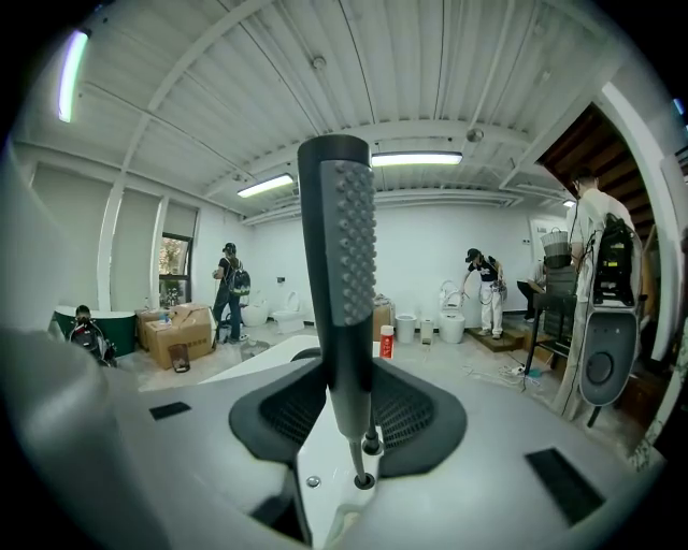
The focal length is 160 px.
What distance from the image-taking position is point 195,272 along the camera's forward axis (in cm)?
361.3

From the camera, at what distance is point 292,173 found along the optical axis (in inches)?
138.94

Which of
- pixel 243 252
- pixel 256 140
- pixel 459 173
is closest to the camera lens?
pixel 256 140

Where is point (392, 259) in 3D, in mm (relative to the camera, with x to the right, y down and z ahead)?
(1383, -350, 4166)

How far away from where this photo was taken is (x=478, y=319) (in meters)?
3.411

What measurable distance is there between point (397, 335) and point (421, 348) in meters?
0.616

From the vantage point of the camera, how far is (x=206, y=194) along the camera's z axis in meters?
3.473

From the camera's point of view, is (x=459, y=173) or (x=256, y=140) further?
(x=459, y=173)

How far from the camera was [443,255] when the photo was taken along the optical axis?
3.803 metres

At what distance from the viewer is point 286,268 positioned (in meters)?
5.033

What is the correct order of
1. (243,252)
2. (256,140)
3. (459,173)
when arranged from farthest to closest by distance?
(243,252), (459,173), (256,140)

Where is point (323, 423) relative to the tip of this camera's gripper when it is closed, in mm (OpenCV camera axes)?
(-103, 904, 701)

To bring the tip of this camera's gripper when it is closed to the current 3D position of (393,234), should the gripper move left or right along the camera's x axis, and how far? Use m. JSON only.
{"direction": "right", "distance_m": 1.450}

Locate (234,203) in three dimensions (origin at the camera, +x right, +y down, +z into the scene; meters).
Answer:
(-3.389, -2.226, 4.474)

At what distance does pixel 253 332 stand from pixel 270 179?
3701mm

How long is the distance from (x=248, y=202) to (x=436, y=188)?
5576 mm

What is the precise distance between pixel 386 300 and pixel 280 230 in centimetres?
405.8

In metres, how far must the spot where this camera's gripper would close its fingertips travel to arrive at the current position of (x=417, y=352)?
3.353

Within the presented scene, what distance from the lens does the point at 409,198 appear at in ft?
12.284

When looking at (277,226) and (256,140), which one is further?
(277,226)

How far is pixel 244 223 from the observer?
506.6 centimetres

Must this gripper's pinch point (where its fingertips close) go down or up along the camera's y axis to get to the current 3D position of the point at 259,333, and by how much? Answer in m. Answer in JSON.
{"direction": "down", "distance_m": 1.487}

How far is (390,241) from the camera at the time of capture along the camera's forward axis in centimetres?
421.7

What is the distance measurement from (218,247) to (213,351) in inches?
128.80

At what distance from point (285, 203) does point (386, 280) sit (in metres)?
3.794

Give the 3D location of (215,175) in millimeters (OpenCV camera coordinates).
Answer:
(-3142, -2448, 3141)

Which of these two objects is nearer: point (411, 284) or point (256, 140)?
point (256, 140)
